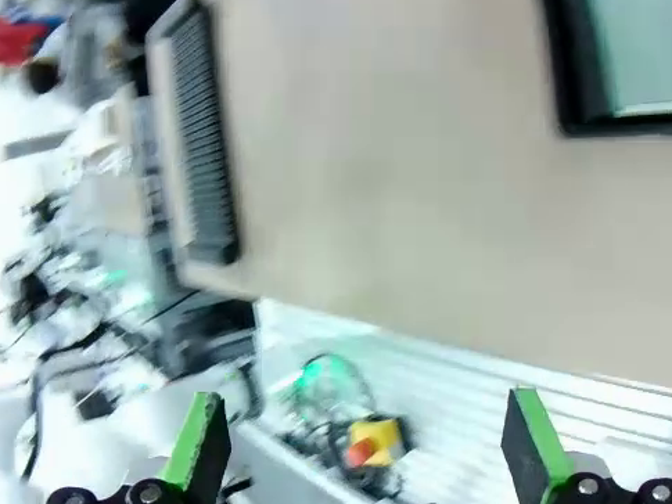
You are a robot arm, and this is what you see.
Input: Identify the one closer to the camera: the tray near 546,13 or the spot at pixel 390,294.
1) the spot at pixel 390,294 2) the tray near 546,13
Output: 2) the tray near 546,13
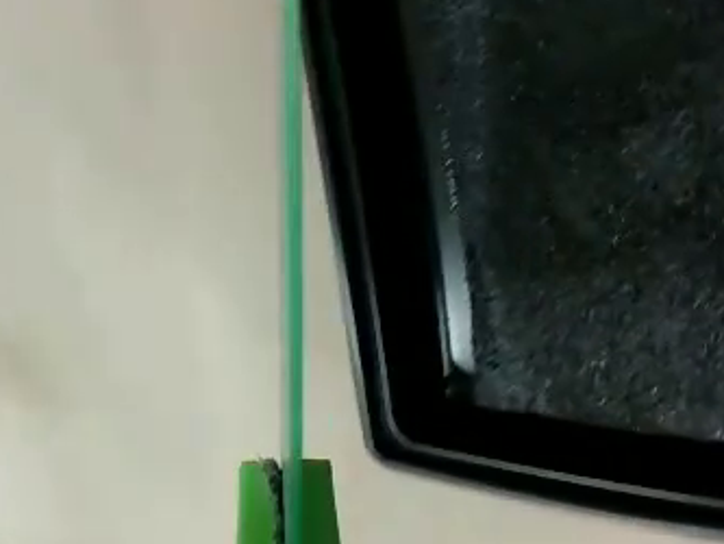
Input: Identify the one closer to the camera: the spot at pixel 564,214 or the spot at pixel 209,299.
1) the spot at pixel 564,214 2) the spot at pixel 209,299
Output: 1) the spot at pixel 564,214
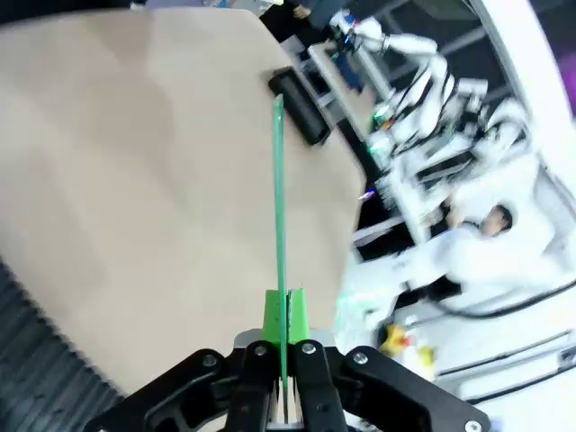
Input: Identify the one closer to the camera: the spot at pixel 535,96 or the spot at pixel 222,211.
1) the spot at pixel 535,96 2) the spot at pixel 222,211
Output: 2) the spot at pixel 222,211
